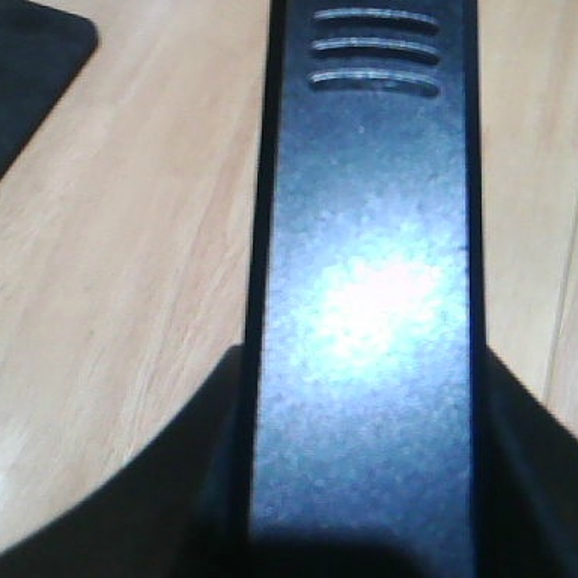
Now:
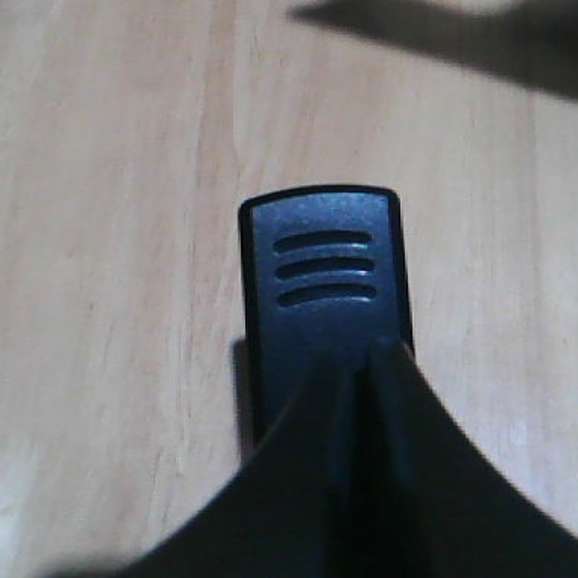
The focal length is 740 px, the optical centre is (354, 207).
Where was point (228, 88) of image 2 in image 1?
[234, 183]
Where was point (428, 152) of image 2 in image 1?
hidden
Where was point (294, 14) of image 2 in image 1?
hidden
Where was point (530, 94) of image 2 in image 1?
hidden
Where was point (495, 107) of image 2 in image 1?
hidden
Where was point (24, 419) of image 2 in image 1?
[25, 405]
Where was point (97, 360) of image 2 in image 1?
[85, 373]
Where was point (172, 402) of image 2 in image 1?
[130, 416]
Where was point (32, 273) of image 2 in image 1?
[57, 298]
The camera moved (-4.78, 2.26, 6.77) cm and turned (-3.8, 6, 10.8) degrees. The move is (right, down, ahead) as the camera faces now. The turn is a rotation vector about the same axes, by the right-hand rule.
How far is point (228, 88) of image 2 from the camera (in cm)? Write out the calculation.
In image 1: (234, 183)
Lens distortion: small
With the camera's turn undone = (234, 183) rotated by (3.8, -6, -10.8) degrees = (146, 164)
Shift in x = 146 - 228 = -82 px
Pixels from centre = 146 - 354 = -208 px
Depth = (focal length * move right - pixels from centre * move ahead) / shift = (740 * (-4.78) - (-208) * 6.77) / (-82) = (-3537.2 - (-1408.16)) / (-82) = -2129.04 / (-82) = 26.0 cm
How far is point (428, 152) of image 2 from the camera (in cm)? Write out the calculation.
In image 1: hidden, so can't triangulate
Depth by eye ≈ 24.6 cm
